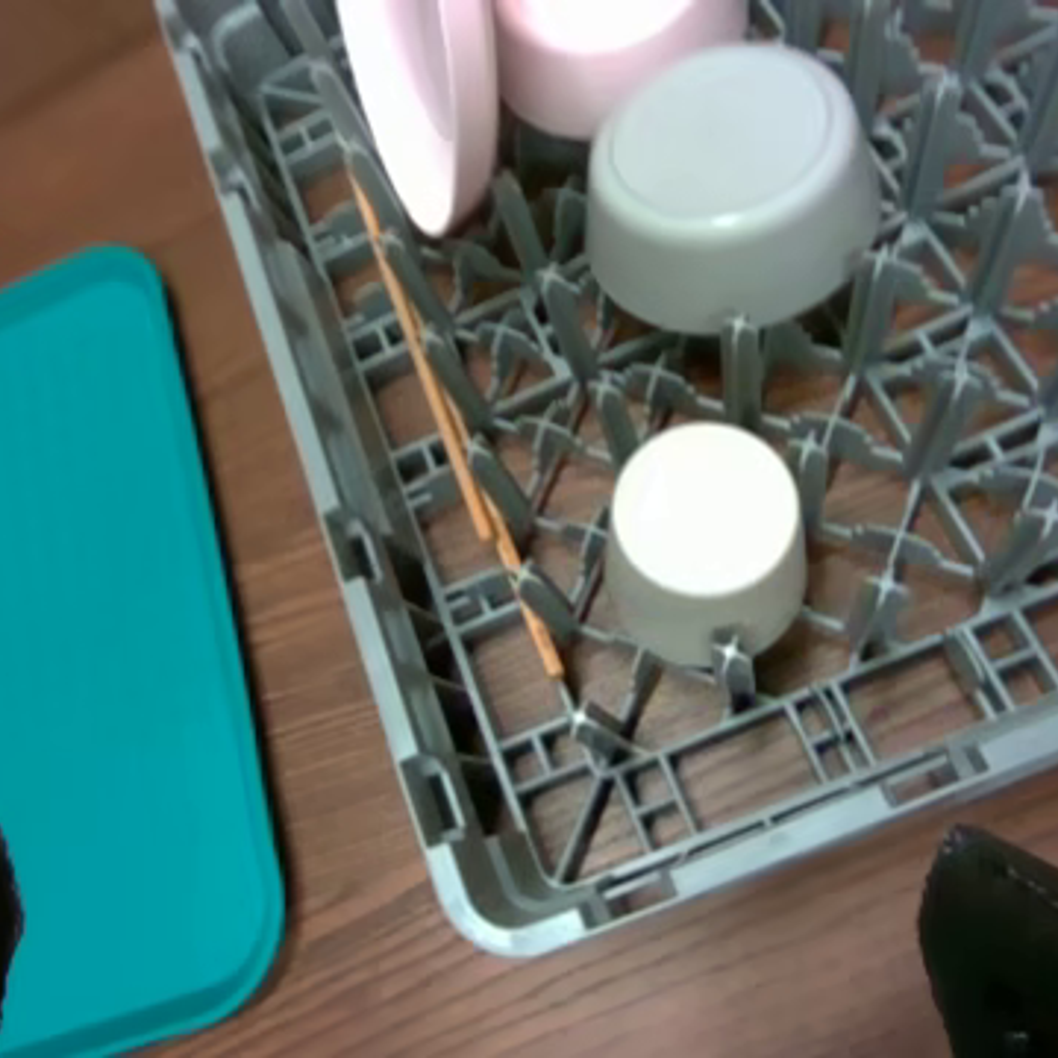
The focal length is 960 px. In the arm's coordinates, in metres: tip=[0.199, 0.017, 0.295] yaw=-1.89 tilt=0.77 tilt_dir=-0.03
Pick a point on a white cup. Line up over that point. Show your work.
White cup: pixel (703, 556)
Where the gripper would land: (668, 835)
Error right in the image ≈ 0.021 m
Error up in the image ≈ 0.083 m
Image right, in the arm's axes = (cos(yaw), sin(yaw)) = (cos(-1.89), sin(-1.89)) = (-0.314, -0.949)
Image up, in the arm's axes = (-sin(yaw), cos(yaw)) = (0.949, -0.314)
Move = error right × image right + error up × image up = 0.021 × (-0.314, -0.949) + 0.083 × (0.949, -0.314) = (0.072, -0.046) m
Goal = tip + move = (0.199, 0.017) + (0.072, -0.046) = (0.271, -0.029) m
Distance to move = √(0.072² + (-0.046)²) = 0.085 m
Lined up before moving (within 0.02 m)? 0.085 ≥ 0.02, so no
